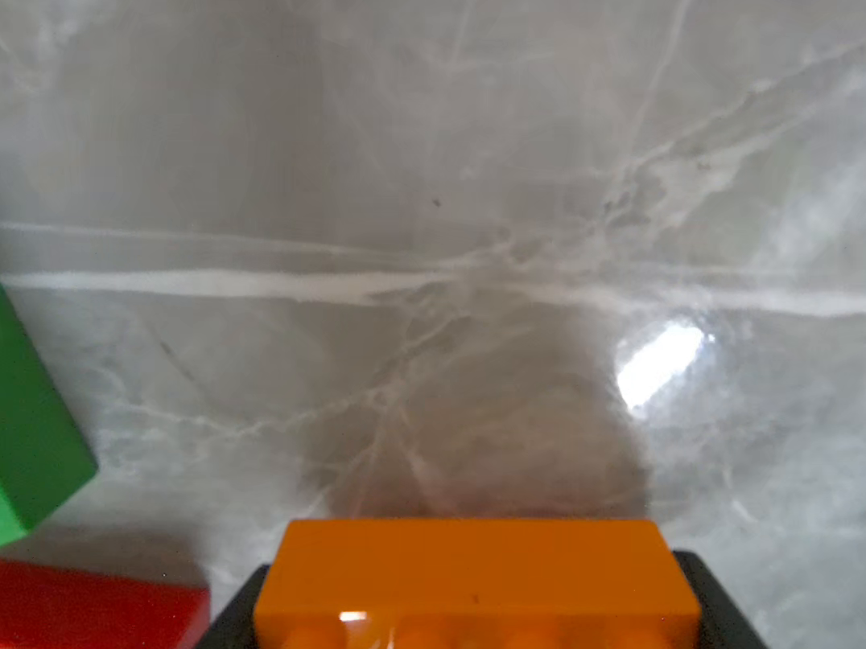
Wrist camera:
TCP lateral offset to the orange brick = right 2 millimeters
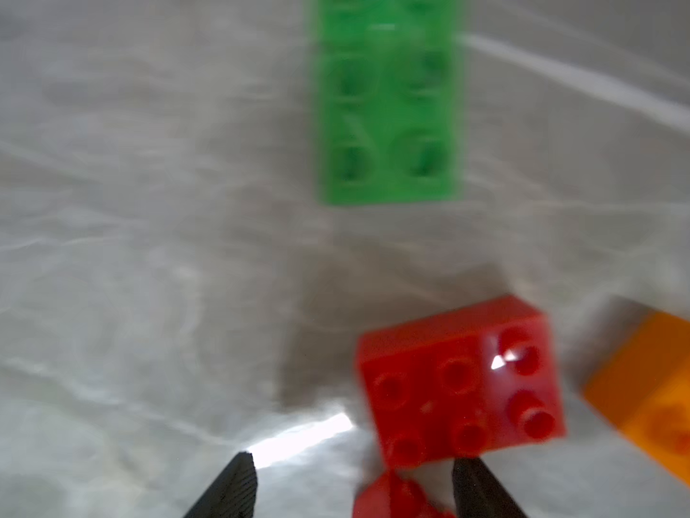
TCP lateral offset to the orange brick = right 80 millimeters
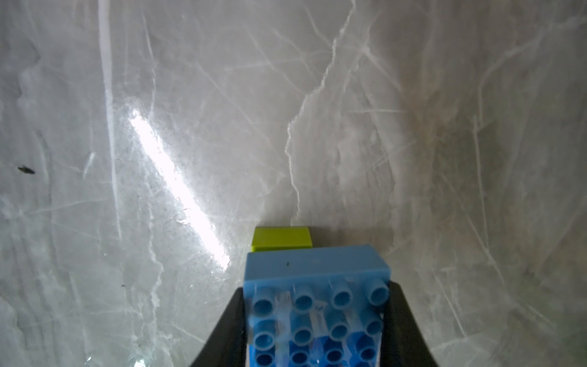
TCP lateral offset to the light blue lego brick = right 10 millimeters
